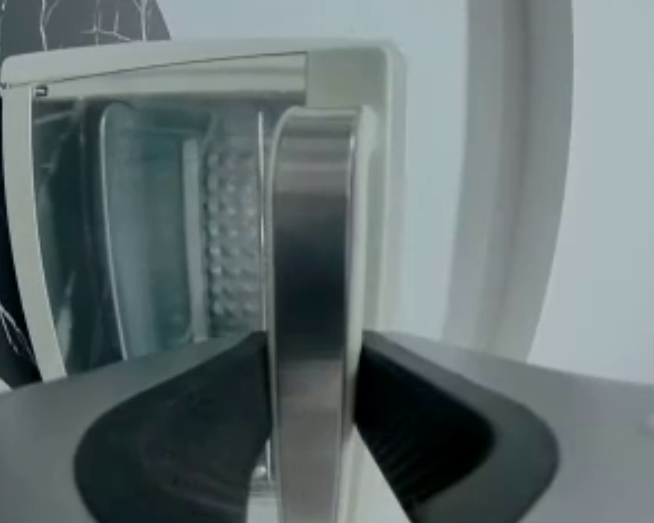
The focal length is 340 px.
Q1. Need depth of the point at x=199, y=191 from the camera.
[A] 18.0cm
[B] 38.8cm
[C] 83.8cm
A1. B

Q2. How far is the point at x=286, y=264 to the metal bar located at x=306, y=318?
[A] 2.9cm
[B] 1.6cm
A2. B

Q3. Kindly provide the distance between the point at x=61, y=41 and the point at x=199, y=191.
[A] 10.5cm
[B] 22.4cm
[C] 7.2cm
[D] 15.3cm
A3. B

Q4. Distance of the metal bar located at x=306, y=318 from camera < 21cm?
[A] Yes
[B] No
A4. A

